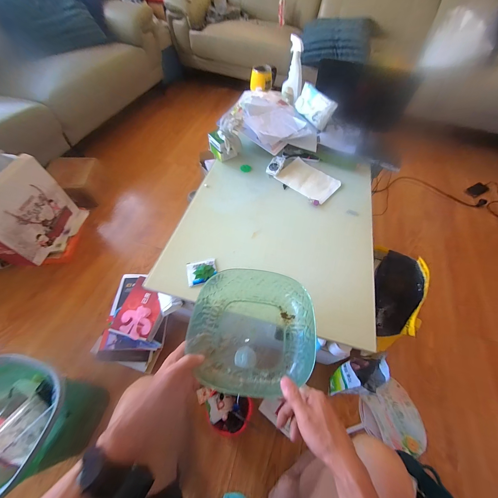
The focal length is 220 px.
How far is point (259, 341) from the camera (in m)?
0.421
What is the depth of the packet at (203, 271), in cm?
62.1
